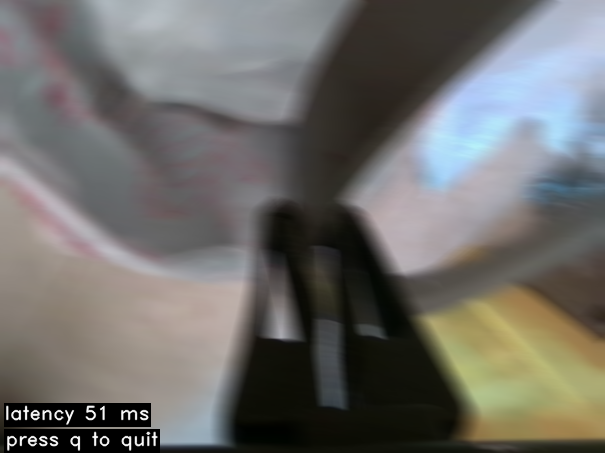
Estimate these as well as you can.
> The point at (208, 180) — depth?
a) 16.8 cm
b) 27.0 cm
b) 27.0 cm
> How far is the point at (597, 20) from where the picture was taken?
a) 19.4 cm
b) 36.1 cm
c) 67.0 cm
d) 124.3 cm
b) 36.1 cm
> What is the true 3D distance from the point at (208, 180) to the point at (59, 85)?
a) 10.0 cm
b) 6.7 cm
a) 10.0 cm
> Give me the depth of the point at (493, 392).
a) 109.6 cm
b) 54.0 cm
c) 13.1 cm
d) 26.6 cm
b) 54.0 cm
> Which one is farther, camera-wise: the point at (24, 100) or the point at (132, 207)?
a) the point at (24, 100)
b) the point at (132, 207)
b) the point at (132, 207)
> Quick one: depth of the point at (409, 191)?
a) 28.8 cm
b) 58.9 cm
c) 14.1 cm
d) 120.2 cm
b) 58.9 cm
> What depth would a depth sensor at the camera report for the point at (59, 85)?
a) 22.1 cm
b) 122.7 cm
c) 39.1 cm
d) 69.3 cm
a) 22.1 cm
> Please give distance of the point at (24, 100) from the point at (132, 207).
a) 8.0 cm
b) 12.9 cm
a) 8.0 cm
